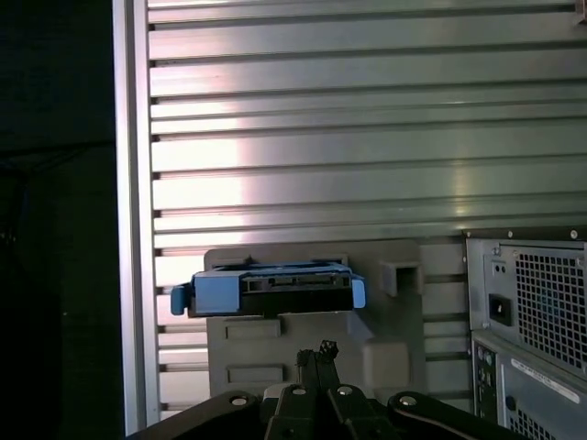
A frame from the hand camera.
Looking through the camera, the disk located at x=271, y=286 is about 22.0 cm away.
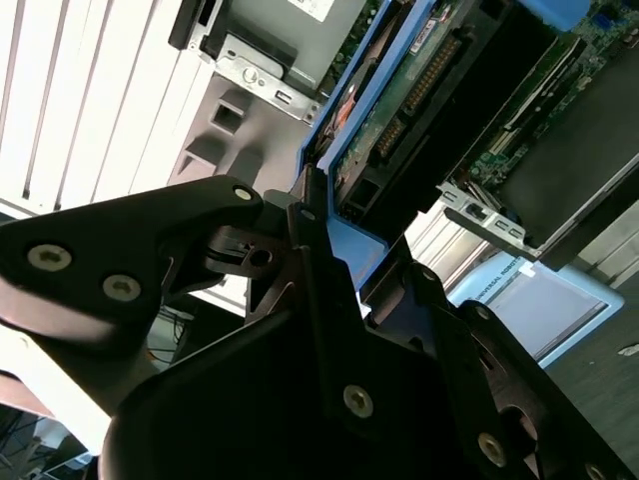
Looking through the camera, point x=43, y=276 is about 6.6 cm away.
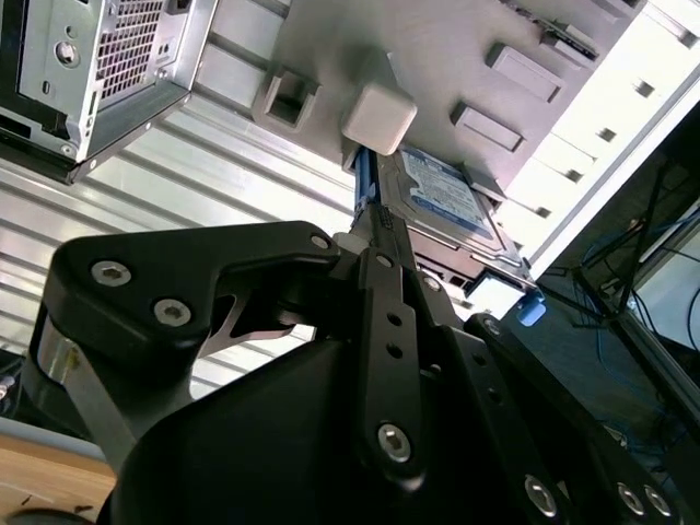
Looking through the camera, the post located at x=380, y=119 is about 20.3 cm away.
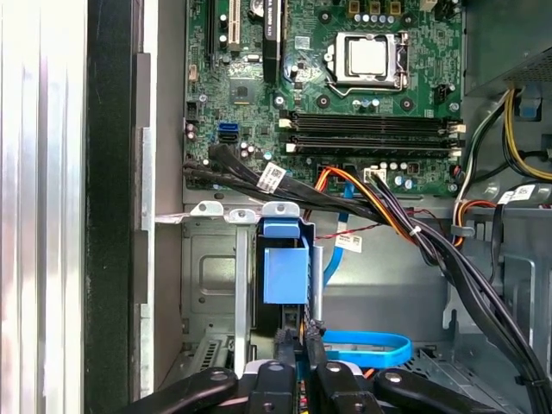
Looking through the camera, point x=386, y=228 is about 32.2 cm away.
